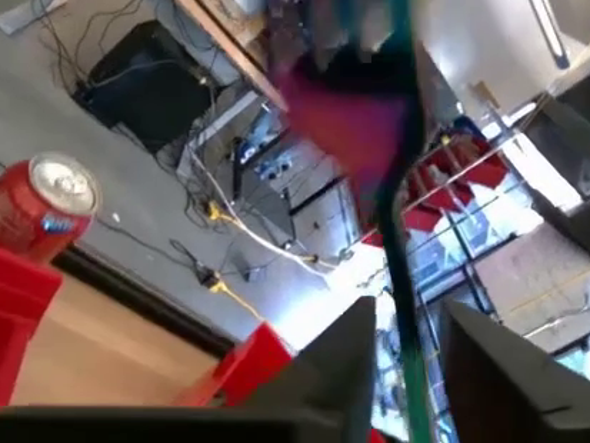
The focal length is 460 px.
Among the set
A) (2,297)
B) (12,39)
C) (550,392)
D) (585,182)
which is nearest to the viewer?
(550,392)

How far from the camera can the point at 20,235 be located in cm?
34.6

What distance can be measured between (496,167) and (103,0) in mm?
2717

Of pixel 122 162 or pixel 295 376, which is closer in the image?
pixel 295 376

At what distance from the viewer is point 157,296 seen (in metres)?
0.526

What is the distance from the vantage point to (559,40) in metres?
3.331

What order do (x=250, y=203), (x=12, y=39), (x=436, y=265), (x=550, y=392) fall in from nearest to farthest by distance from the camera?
(x=550, y=392) < (x=12, y=39) < (x=250, y=203) < (x=436, y=265)

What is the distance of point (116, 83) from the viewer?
2.306 metres

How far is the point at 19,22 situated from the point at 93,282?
7.553 feet

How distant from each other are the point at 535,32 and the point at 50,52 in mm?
3259

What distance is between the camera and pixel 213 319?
216.6cm

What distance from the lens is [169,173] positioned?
256.6 centimetres

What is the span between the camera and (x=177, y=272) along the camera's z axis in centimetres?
215.7

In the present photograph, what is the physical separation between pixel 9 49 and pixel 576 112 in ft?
12.810

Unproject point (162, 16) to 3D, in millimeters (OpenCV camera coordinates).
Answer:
(-653, -1022, 2423)

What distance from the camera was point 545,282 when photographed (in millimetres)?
3064

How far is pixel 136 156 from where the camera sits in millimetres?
2421

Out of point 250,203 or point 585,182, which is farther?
point 585,182

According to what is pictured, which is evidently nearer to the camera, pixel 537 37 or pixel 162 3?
pixel 162 3

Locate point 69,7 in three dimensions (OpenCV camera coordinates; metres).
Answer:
(-1.145, -1.094, 2.545)

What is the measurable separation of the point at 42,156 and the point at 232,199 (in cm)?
248.7

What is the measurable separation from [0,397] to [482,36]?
3854mm

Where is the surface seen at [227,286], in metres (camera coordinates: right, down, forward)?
(-0.329, 0.328, 2.377)
